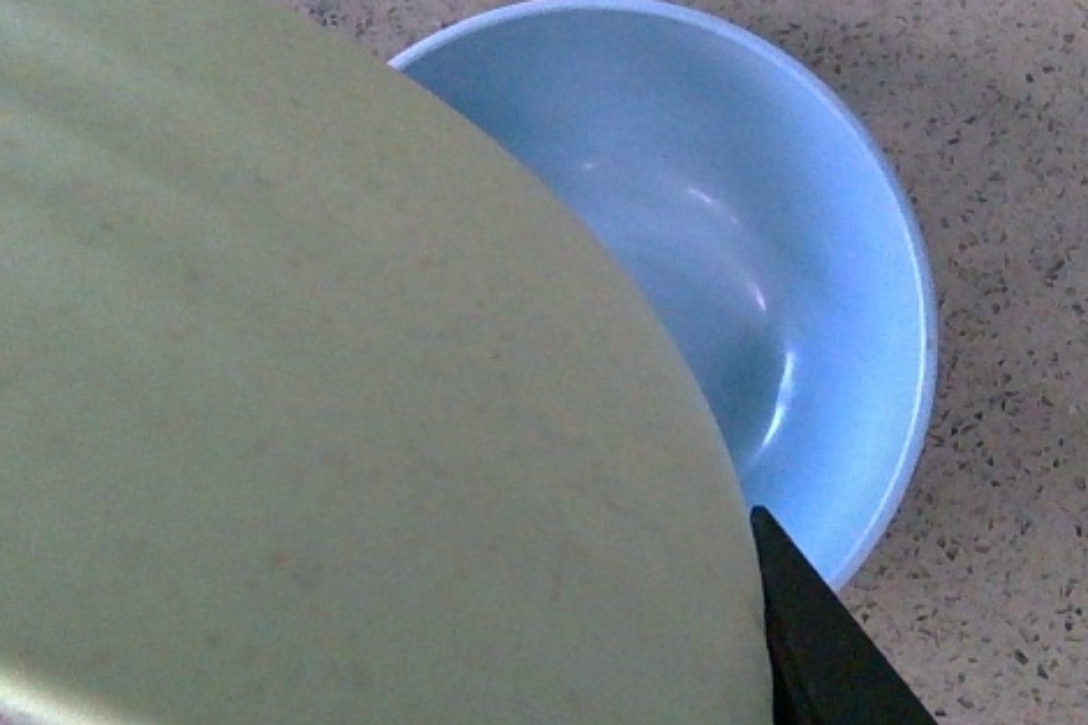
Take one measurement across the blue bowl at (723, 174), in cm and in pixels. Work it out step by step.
Actual span ≈ 11.4 cm
Edges: (550, 0), (918, 452)
Apparent span = sqrt((918 - 550)^2 + (452 - 0)^2) = 583 px
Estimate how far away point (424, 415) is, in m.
0.060
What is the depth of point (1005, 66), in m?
0.223
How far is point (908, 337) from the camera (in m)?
0.169
